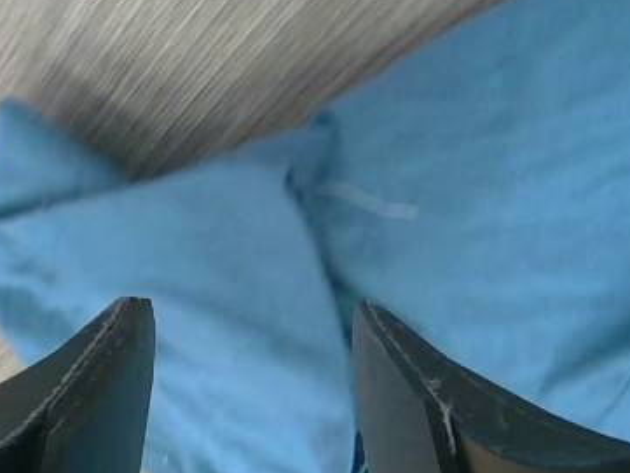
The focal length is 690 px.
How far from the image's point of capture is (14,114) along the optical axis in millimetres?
215

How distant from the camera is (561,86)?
0.530 ft

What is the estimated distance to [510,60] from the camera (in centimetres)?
16.6

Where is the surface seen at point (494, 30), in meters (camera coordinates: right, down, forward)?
(0.043, -0.049, 0.167)

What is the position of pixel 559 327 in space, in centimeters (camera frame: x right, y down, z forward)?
(6.7, 2.5, 19.3)

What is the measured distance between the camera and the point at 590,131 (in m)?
0.163

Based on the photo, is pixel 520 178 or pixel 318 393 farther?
pixel 318 393

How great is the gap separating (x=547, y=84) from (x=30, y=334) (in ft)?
0.702

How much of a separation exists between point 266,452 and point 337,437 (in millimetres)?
80

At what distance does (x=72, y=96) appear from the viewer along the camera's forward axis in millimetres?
247

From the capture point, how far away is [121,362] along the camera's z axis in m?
0.112

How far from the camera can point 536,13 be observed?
162 millimetres

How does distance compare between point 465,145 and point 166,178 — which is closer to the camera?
point 465,145

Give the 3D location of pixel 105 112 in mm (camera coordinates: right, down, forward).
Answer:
(-77, -45, 245)

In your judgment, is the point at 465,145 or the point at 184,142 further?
the point at 184,142

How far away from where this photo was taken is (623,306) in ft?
0.604

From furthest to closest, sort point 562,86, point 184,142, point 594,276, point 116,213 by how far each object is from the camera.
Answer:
point 184,142, point 116,213, point 594,276, point 562,86

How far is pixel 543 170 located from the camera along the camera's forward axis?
17.0 cm

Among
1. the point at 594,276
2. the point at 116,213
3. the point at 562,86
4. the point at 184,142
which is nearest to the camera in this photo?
the point at 562,86

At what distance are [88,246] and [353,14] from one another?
0.108 meters

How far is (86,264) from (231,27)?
8.9 centimetres

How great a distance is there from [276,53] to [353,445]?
0.122 meters

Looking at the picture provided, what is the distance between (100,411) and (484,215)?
11.4 centimetres
